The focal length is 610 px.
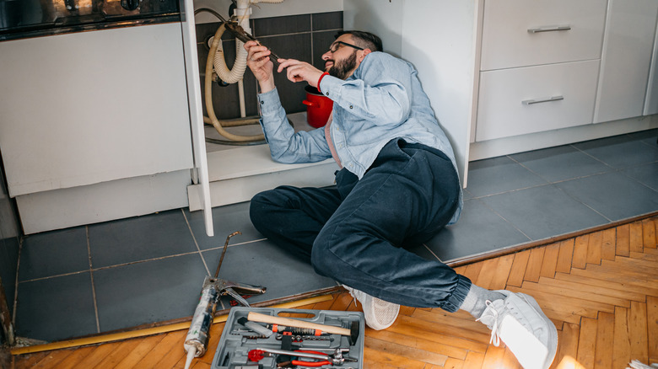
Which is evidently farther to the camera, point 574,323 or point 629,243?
point 629,243

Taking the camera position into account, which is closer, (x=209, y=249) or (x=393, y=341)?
(x=393, y=341)

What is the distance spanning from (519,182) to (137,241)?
1530 millimetres

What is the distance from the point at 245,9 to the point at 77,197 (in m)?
0.91

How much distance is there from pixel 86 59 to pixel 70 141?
0.28 m

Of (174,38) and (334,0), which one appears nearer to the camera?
(174,38)

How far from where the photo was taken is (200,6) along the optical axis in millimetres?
2428

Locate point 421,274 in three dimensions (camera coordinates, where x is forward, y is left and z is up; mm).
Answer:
(1582, -239, -233)

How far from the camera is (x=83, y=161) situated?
205 centimetres

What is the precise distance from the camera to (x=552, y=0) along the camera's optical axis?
2518 millimetres

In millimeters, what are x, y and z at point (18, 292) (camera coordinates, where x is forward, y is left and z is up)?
(1847, 941, -328)

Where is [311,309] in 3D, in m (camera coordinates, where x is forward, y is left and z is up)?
(1.70, 0.05, -0.35)

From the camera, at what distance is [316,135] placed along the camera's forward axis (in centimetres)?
228

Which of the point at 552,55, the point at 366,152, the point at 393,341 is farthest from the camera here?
the point at 552,55

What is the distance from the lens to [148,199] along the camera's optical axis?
7.47 feet

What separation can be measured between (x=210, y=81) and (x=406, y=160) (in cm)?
91

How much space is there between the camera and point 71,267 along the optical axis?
1971 millimetres

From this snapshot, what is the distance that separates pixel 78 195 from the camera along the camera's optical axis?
7.10ft

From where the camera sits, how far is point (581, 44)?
8.70 ft

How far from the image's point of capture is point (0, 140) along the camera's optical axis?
6.31 feet

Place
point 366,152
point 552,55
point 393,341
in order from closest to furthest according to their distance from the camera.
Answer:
point 393,341 → point 366,152 → point 552,55

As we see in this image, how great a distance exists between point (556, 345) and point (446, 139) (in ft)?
2.48

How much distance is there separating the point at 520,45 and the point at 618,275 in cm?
106
